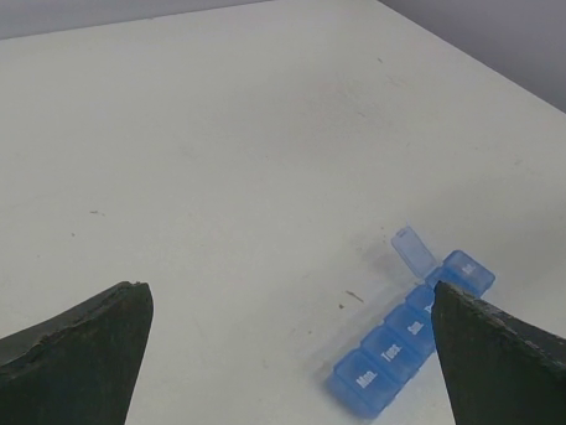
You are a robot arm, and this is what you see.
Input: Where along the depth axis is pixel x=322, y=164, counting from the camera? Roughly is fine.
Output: 19 inches.
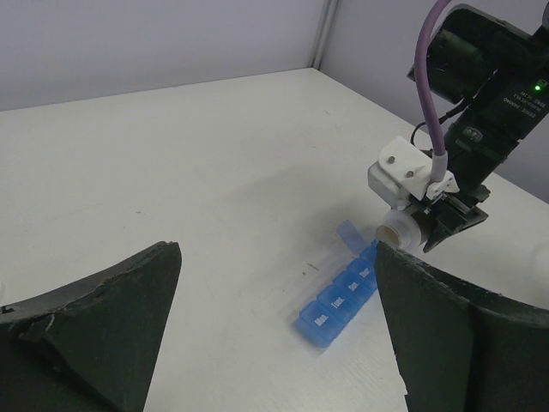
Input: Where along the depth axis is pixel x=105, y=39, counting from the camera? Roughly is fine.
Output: 21 inches.
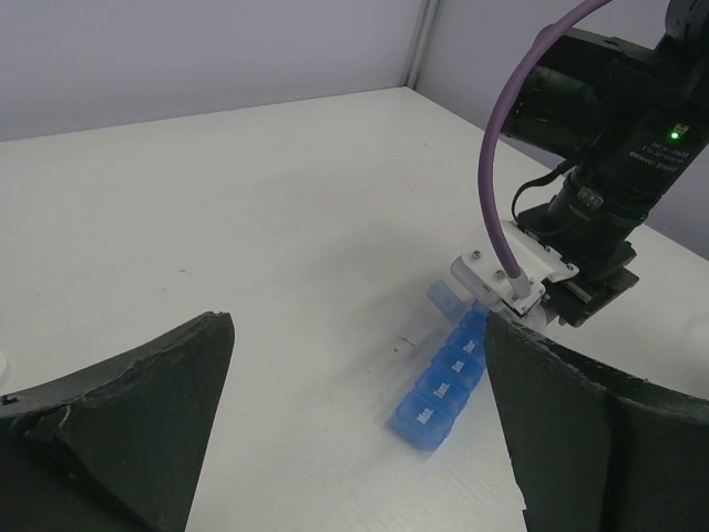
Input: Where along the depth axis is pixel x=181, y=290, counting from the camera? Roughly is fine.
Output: 15 inches.
